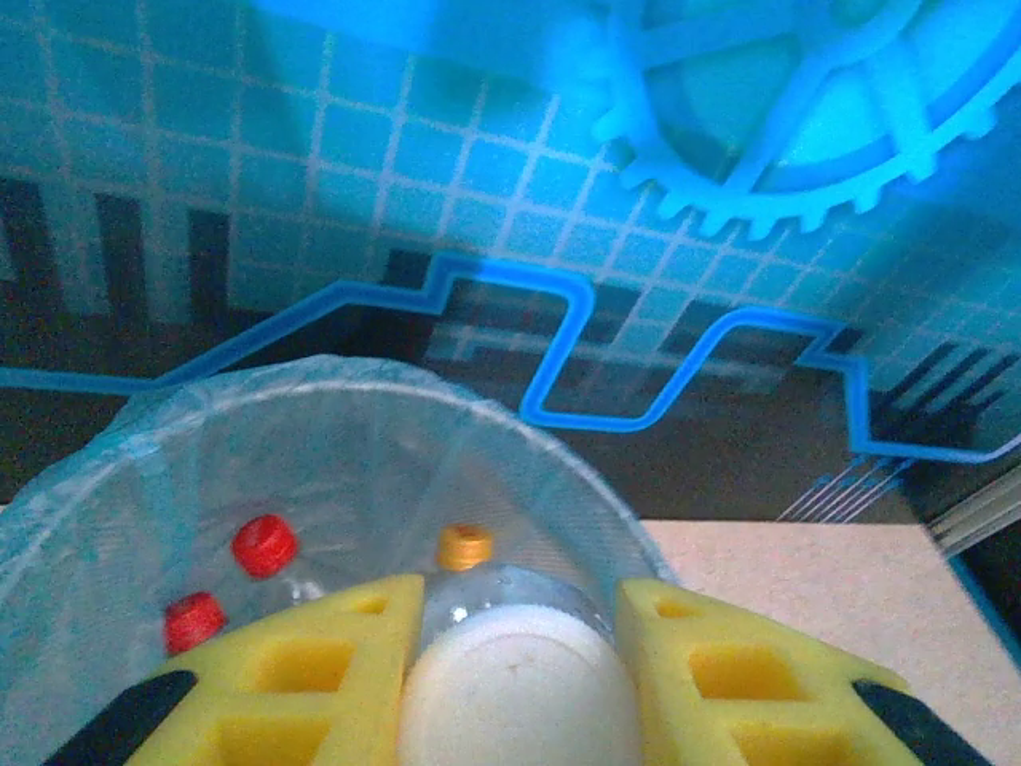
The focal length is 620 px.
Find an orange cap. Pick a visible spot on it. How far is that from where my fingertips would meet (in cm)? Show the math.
Where the fingertips would meet: at (518, 610), depth ~ 9.3 cm
Orange cap: at (465, 548), depth ~ 33.3 cm
Ahead = object depth - fingertip depth = 33.3 - 9.3 = 24.0 cm
Right of the fingertips ~ -2.6 cm
Down from the fingertips ~ 5.5 cm
Distance = sqrt(ahead**2 + right**2 + down**2) = sqrt(24.0**2 + (-2.6)**2 + 5.5**2) = 24.8 cm
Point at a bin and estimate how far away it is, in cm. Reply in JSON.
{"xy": [96, 511], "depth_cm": 22.5}
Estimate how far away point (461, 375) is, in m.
0.460
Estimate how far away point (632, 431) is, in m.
0.551
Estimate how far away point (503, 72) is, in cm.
30.3
